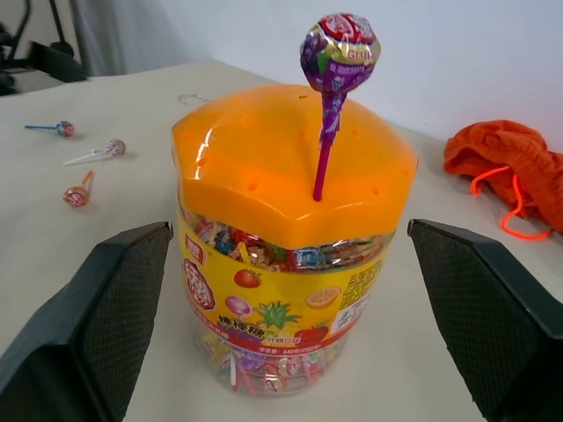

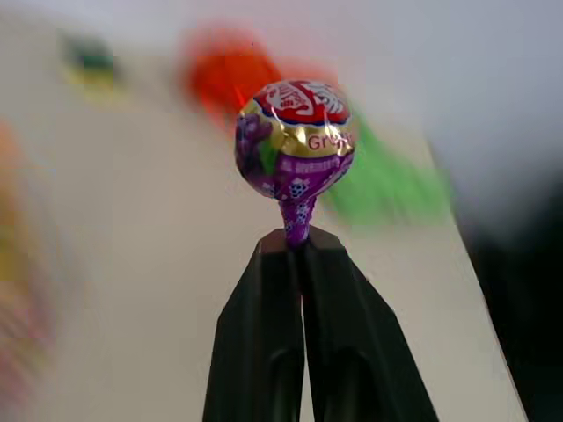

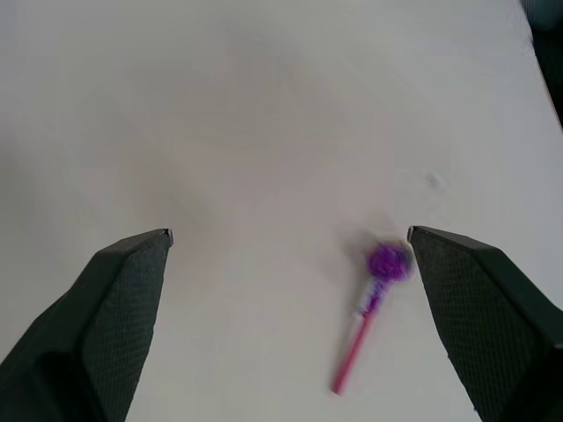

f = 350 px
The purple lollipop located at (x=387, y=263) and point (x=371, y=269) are 0.4in apart.
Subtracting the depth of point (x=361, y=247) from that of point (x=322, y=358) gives -1.2in.
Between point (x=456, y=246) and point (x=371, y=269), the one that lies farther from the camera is point (x=371, y=269).
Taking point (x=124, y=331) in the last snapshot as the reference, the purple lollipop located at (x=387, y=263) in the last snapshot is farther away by 6.0in.
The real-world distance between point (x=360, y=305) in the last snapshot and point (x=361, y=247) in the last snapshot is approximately 1.5in.
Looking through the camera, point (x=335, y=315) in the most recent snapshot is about 8.1in away.
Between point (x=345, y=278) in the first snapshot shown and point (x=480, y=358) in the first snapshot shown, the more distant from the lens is point (x=345, y=278) in the first snapshot shown.
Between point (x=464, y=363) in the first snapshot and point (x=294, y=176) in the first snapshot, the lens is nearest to point (x=464, y=363) in the first snapshot.
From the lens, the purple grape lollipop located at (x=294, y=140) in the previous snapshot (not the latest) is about 3.0in away.
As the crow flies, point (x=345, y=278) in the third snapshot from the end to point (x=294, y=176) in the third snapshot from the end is 2.7in.
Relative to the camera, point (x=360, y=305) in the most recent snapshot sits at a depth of 8.3in.
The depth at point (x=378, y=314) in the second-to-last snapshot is 2.6in.
